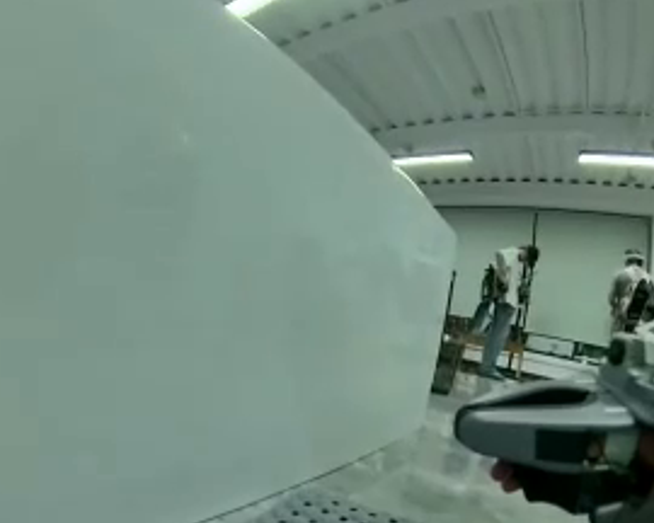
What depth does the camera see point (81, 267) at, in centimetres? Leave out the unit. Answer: 21.6
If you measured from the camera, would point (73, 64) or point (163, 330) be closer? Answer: point (73, 64)
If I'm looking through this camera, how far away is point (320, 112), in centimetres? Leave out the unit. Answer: 47.9
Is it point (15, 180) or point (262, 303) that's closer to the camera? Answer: point (15, 180)
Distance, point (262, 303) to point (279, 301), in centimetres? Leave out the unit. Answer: 2.9
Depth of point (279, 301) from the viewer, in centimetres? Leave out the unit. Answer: 40.8
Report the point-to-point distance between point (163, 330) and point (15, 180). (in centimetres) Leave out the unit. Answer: 16.3
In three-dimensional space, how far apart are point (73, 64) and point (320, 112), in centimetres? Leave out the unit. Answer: 31.5
